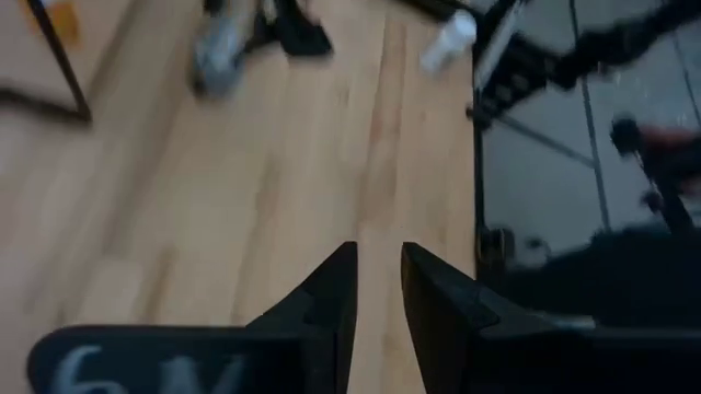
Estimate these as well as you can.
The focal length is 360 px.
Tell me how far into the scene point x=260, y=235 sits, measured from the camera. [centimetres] 41.1 cm.
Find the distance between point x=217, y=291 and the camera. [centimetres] 37.4 cm.
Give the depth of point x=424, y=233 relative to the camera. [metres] 0.515 m.
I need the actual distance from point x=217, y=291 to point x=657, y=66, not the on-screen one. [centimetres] 430.5 cm.
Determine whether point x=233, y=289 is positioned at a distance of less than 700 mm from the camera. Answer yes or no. Yes.
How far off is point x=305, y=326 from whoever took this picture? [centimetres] 5.9 cm.
